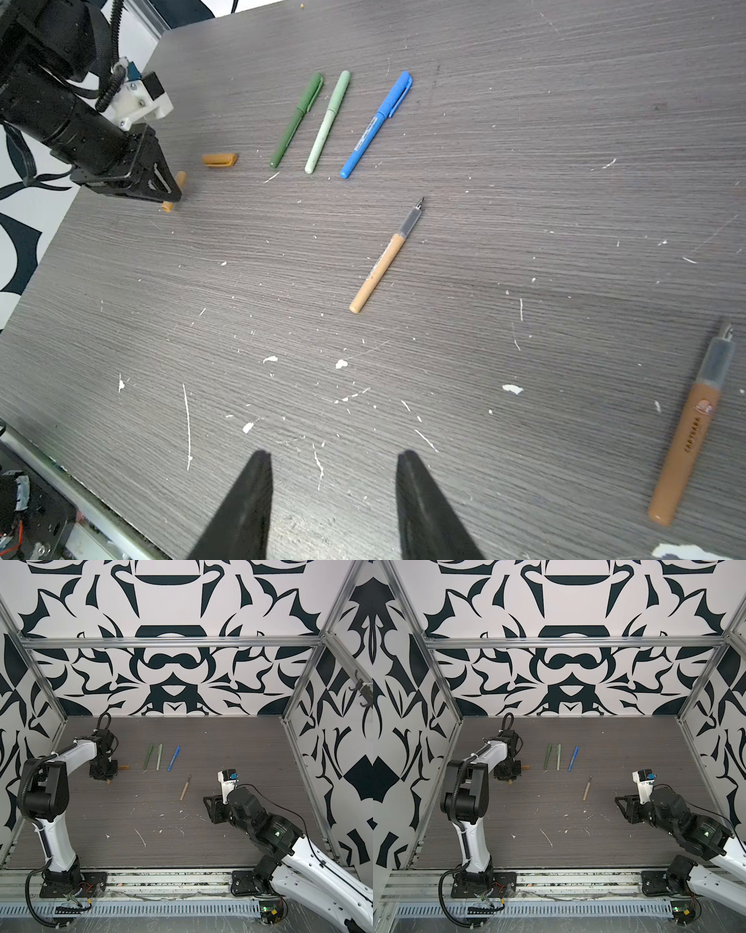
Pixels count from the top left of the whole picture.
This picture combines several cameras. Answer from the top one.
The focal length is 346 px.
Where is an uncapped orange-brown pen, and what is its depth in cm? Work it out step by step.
Position in the image: (691, 434)
Edges: (656, 522), (729, 326)
Size in the image = √((729 - 656)² + (522 - 326)²) = 209 px
Real size ≈ 11.9 cm
Distance = focal length · real size / size in the image = 346 · 11.9 / 209 = 19.7 cm
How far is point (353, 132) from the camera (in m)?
0.411
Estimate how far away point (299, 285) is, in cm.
36.1
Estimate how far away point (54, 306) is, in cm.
52.6
